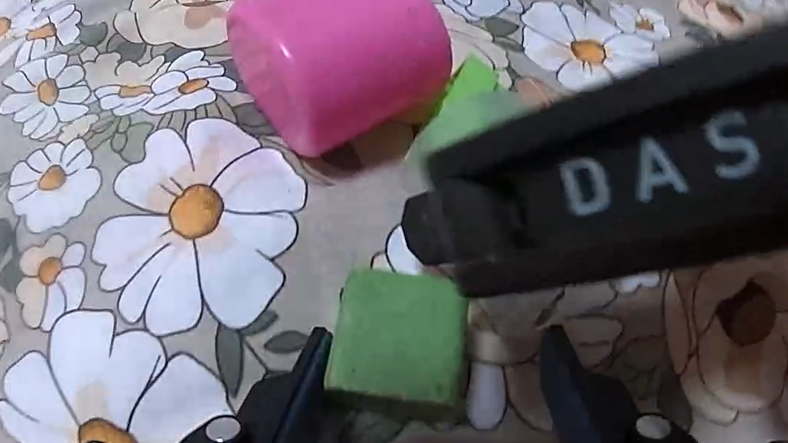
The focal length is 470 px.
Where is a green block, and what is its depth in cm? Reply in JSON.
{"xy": [402, 329], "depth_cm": 9.9}
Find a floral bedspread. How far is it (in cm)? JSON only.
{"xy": [38, 288], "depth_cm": 10.4}
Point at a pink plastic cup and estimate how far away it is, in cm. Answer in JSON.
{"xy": [334, 51], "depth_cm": 12.5}
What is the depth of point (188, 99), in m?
0.155
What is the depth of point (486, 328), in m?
0.129
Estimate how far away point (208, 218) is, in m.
0.131
